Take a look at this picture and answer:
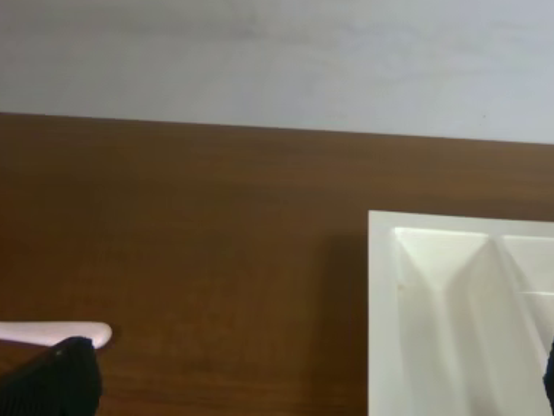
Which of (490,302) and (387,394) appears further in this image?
(490,302)

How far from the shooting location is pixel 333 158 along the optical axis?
54.8 centimetres

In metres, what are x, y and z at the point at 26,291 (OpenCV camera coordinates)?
(-0.185, 0.062, 0.375)

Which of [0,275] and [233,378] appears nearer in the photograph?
[233,378]

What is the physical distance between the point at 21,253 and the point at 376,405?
1.074 feet

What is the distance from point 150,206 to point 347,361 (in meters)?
0.254

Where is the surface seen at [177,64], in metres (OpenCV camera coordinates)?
(-0.123, -0.179, 0.603)

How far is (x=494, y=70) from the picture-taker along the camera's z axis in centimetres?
53.7

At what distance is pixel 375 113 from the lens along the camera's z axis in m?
0.589

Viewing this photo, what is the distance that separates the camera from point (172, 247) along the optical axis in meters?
0.413

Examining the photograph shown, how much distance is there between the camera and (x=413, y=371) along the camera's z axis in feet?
0.982

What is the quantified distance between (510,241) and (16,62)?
0.629m

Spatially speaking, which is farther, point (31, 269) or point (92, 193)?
point (92, 193)

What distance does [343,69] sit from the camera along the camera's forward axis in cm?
56.9

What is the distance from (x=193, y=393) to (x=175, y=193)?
24.1cm

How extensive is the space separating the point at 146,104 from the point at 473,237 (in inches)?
18.28

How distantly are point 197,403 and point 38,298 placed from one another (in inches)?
6.26

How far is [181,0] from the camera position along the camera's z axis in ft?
1.844

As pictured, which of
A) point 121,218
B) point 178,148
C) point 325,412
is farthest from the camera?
point 178,148

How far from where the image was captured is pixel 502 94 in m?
0.549

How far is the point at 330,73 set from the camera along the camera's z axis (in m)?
0.574

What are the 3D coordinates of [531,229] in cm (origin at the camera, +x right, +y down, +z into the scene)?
(18.6, 1.6, 32.8)

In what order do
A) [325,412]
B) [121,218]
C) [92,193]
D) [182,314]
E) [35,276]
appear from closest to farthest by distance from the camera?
1. [325,412]
2. [182,314]
3. [35,276]
4. [121,218]
5. [92,193]
